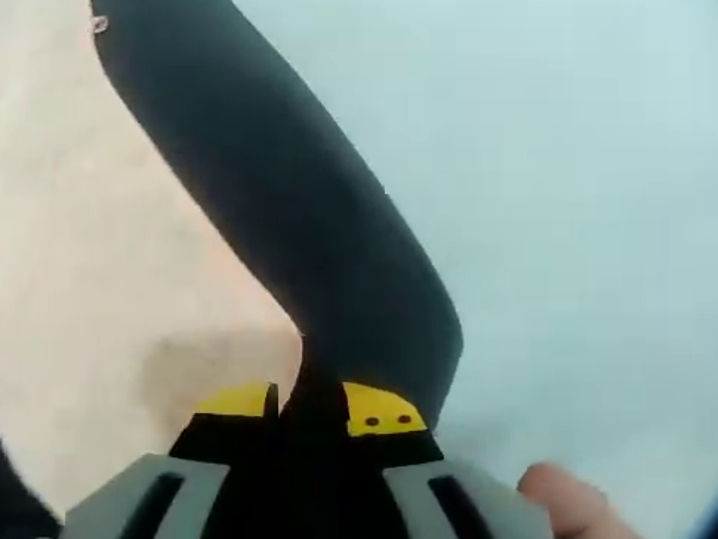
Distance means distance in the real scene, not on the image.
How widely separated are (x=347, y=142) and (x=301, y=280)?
0.812ft

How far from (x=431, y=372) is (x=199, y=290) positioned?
253mm

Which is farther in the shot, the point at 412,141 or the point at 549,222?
the point at 412,141

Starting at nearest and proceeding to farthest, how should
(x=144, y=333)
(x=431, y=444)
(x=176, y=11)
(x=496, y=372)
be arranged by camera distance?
(x=431, y=444)
(x=144, y=333)
(x=176, y=11)
(x=496, y=372)

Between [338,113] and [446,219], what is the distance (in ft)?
0.686

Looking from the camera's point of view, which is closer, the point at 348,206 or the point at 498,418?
the point at 348,206

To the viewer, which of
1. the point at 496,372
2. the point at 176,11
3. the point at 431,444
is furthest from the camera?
the point at 496,372

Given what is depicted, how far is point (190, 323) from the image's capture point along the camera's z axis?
0.477 feet

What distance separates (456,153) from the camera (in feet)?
1.150

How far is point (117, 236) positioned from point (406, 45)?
0.380 metres

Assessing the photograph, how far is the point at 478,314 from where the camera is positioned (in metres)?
0.409

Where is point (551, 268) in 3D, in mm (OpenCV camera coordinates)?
(240, 5, 336)

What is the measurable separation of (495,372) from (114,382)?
458 mm

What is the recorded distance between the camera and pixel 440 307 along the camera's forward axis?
0.391 m

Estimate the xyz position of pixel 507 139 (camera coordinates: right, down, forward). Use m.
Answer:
(0.177, -0.143, 0.313)

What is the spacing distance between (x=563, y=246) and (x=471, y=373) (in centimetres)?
23.2

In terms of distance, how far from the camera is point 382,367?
0.858 feet

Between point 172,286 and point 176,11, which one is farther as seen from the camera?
point 176,11

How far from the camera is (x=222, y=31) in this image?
0.302 meters

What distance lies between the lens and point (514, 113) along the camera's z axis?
0.296 metres

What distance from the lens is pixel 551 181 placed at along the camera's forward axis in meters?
0.303

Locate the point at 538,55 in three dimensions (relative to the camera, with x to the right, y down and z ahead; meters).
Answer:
(0.217, -0.230, 0.251)

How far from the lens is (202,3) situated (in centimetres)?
29.9
